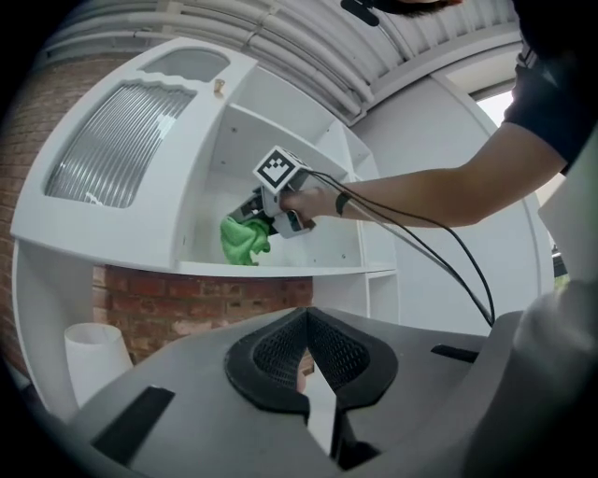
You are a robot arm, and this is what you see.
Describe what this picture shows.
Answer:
A person's arm reaches into an open white cabinet with a hand-held gripper that is at a crumpled green item, with another gripper's black fingers in the foreground.
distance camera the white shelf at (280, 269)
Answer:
approximately 218mm
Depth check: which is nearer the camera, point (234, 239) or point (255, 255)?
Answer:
point (234, 239)
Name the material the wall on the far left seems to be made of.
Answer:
Brick
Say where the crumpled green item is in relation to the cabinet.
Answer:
Inside the white cabinet
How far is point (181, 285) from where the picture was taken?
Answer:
approximately 335mm
